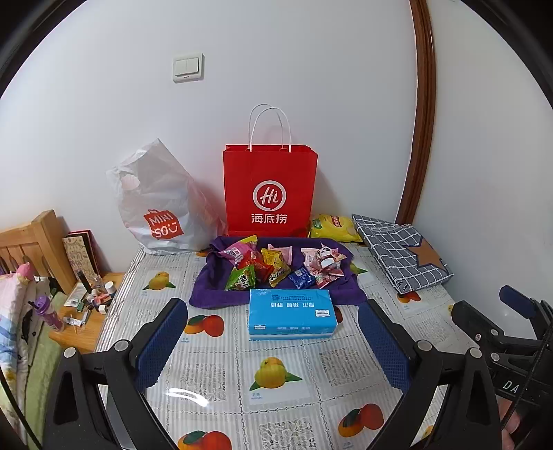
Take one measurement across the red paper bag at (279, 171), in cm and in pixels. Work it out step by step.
Real span ≈ 22.3 cm
Edges: (223, 171), (315, 172)
Apparent span = √((315 - 223)² + (172 - 171)²) = 92 px
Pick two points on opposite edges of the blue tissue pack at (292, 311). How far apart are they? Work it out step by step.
Real span ≈ 9.2 cm
Edges: (292, 289), (292, 339)
Apparent span = 339 - 289 = 50 px
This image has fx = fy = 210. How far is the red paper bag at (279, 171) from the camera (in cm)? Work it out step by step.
Distance = focal length × real span / apparent span = 210 × 22.3 / 92 = 50.9 cm
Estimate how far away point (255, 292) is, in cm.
38.5
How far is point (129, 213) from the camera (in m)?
0.456
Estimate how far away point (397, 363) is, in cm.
6.4
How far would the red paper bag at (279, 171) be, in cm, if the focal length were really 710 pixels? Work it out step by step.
Distance = focal length × real span / apparent span = 710 × 22.3 / 92 = 172.1 cm
